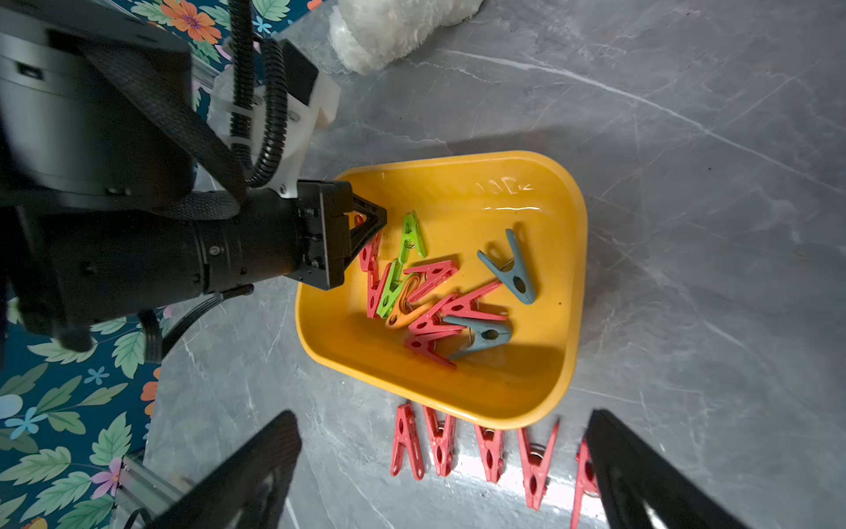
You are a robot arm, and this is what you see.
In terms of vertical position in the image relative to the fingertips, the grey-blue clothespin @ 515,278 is further up.
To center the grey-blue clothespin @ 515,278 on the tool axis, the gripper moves 6 cm right and 3 cm down.
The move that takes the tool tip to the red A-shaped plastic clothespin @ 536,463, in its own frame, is 7 cm right, 13 cm down and 7 cm forward.
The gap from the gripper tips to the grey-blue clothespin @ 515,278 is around 16 cm.
